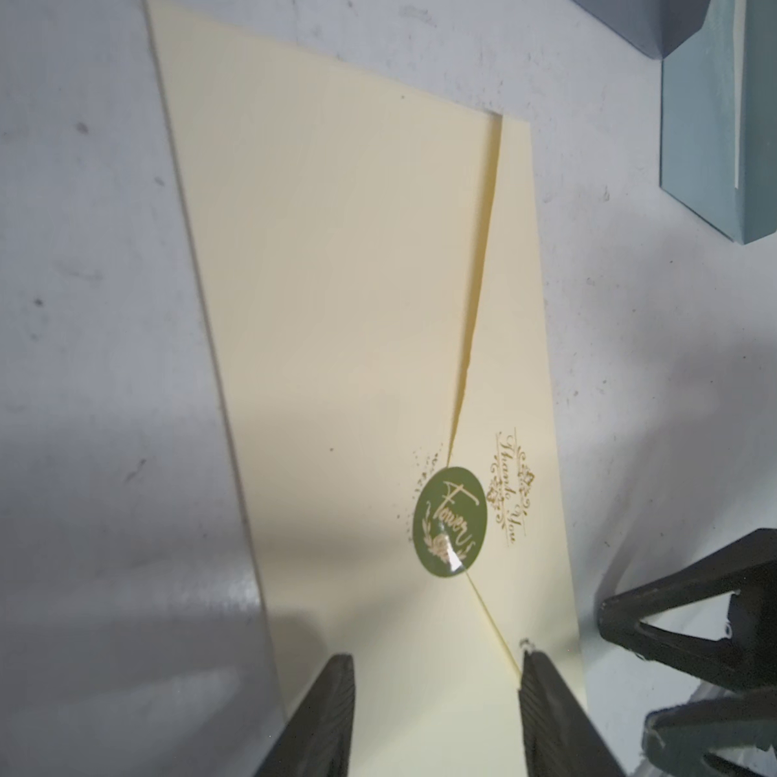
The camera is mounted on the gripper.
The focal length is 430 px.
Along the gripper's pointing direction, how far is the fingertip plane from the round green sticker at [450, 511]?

4.3 centimeters

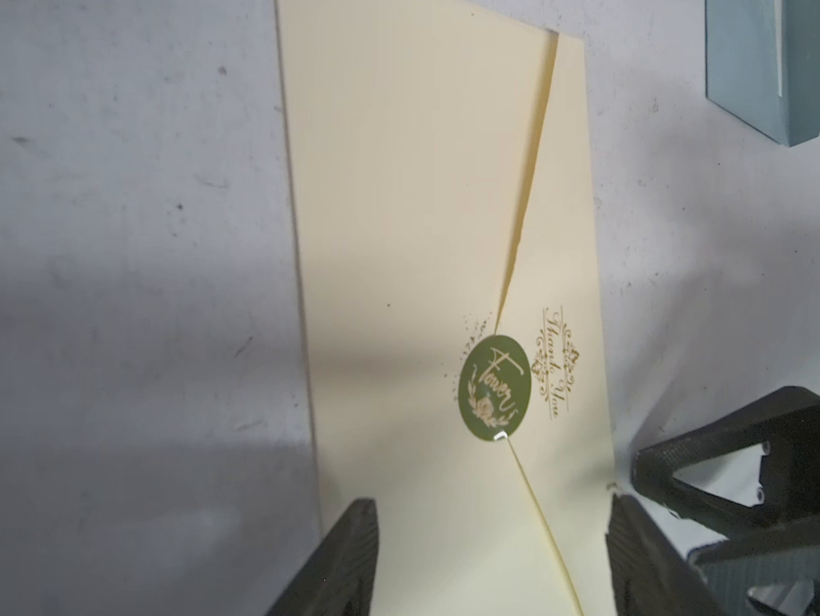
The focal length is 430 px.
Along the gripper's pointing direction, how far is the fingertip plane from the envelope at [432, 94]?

7.4 centimeters

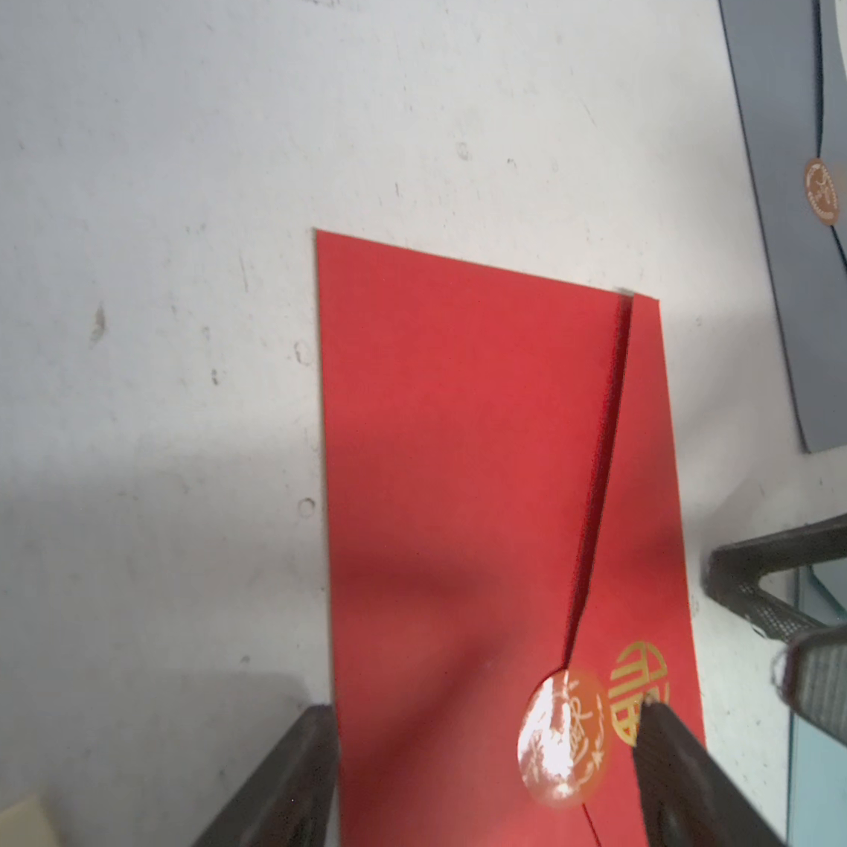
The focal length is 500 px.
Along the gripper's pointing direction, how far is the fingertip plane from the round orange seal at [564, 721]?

2.2 centimeters

